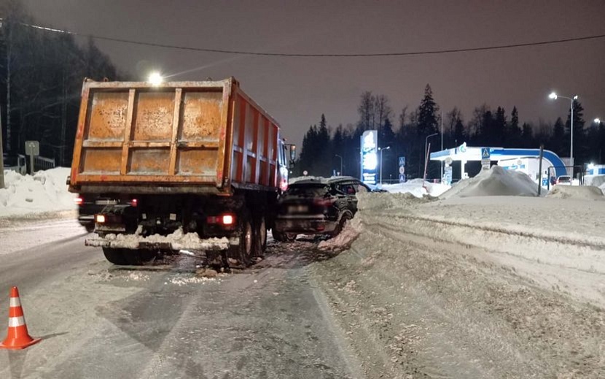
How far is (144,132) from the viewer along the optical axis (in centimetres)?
773

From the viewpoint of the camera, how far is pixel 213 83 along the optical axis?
761cm

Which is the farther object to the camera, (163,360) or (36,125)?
(36,125)

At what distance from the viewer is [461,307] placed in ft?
16.9

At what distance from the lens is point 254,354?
4320mm

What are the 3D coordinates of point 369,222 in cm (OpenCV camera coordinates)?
(175, 86, 1146)

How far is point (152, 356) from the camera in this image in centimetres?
424

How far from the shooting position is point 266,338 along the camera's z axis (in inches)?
188

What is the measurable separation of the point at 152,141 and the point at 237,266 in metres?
2.95

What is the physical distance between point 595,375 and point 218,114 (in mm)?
6277

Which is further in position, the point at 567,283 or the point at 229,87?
the point at 229,87

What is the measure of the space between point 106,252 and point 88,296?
2.15 meters

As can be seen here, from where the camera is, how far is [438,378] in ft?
12.2

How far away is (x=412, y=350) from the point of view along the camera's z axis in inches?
170

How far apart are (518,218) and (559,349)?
2957mm

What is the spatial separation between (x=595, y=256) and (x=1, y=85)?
153 ft

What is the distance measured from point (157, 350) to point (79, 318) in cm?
160

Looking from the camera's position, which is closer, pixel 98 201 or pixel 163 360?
pixel 163 360

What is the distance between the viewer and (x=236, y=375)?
3859 mm

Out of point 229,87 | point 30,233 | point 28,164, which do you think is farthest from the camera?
point 28,164

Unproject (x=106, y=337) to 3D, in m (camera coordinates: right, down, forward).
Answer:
(-2.16, 1.62, 4.79)

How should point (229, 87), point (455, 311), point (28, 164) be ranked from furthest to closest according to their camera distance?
point (28, 164) → point (229, 87) → point (455, 311)

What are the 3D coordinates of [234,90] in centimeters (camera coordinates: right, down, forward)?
(-119, -173, 762)
